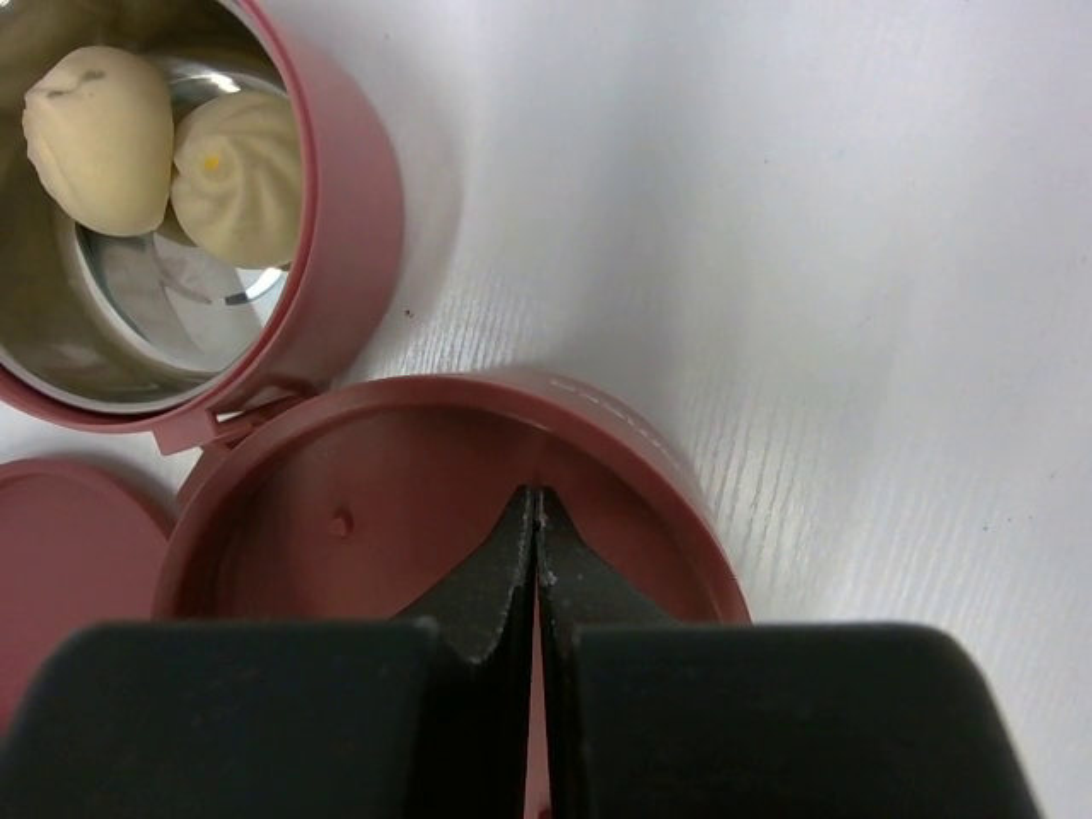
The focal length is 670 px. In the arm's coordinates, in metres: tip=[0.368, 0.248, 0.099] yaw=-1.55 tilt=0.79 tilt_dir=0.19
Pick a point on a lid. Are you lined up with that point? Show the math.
Lid: pixel (86, 538)
Going straight down, the gripper lands at: (580, 446)
Offset right in the picture ≈ -0.206 m
Offset up in the picture ≈ -0.043 m
Picture right, in the arm's axes = (cos(yaw), sin(yaw)) = (cos(-1.55), sin(-1.55)) = (0.021, -1.000)
Picture up, in the arm's axes = (-sin(yaw), cos(yaw)) = (1.000, 0.021)
Move = offset right · picture right + offset up · picture up = -0.206 · (0.021, -1.000) + (-0.043) · (1.000, 0.021) = (-0.047, 0.205) m
Goal = tip + move = (0.368, 0.248) + (-0.047, 0.205) = (0.321, 0.453) m
Length of the move = √((-0.047)² + 0.205²) = 0.210 m
Lined up (within 0.02 m)? 0.210 ≥ 0.02, so no
